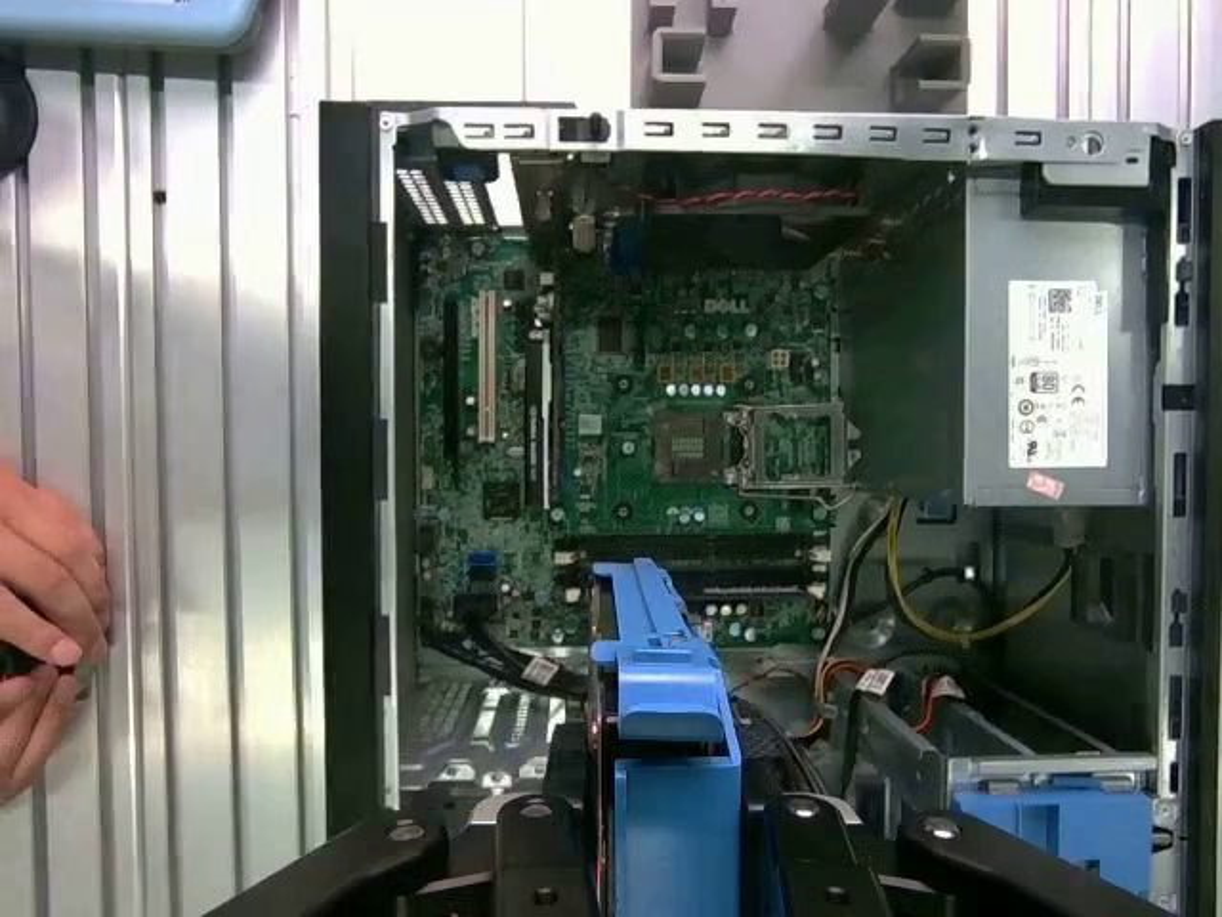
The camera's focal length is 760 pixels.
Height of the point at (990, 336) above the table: 15.8 cm
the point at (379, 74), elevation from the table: 0.0 cm
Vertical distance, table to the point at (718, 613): 2.6 cm
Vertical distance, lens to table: 46.5 cm
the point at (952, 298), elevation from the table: 14.7 cm
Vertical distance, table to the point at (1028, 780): 16.2 cm
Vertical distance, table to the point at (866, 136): 17.3 cm
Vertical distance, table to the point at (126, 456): 0.0 cm
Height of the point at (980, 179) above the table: 15.9 cm
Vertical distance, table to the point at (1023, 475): 15.9 cm
